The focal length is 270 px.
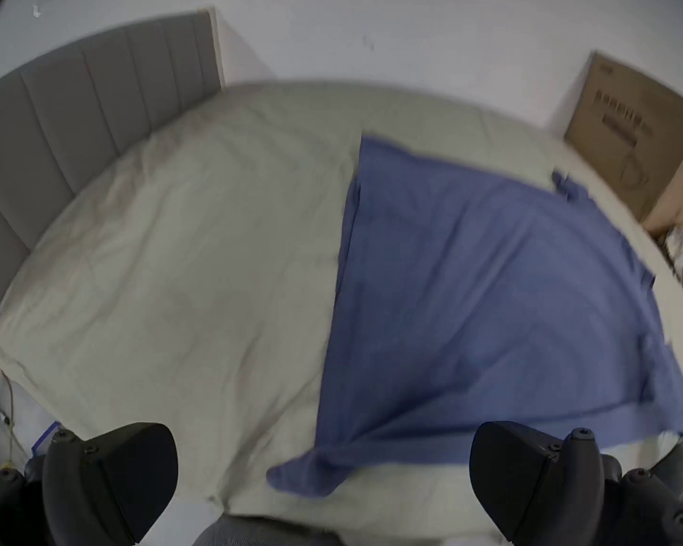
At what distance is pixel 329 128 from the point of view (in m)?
0.503

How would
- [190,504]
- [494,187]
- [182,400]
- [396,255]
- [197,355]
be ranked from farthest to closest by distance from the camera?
[494,187]
[396,255]
[197,355]
[182,400]
[190,504]

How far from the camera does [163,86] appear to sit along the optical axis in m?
0.544

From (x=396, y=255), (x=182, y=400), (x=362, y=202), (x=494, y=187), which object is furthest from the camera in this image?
(x=494, y=187)

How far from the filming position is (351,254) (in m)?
0.279

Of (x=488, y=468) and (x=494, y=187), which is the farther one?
(x=494, y=187)

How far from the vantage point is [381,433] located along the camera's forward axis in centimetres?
16.6

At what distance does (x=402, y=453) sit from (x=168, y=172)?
1.706 feet

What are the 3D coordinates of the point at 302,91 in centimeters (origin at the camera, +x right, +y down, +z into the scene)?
(-11.4, -58.0, 72.6)

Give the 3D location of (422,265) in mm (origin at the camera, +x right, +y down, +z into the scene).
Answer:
(85, -9, 274)

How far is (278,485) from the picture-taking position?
140 millimetres

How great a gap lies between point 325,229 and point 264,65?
3.253 feet

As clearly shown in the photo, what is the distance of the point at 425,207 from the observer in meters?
0.335

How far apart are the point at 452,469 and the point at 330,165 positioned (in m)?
0.412

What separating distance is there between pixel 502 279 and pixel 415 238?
111 millimetres

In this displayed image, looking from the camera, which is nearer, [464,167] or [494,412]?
[494,412]

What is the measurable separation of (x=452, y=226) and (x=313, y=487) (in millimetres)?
310

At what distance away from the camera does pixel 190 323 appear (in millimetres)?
218

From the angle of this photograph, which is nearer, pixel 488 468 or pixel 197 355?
pixel 488 468

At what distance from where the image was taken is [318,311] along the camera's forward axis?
237 millimetres

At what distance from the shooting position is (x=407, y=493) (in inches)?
5.66

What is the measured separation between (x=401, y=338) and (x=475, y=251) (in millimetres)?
151

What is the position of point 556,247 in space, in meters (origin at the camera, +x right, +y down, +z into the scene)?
(0.317, -0.043, 0.317)
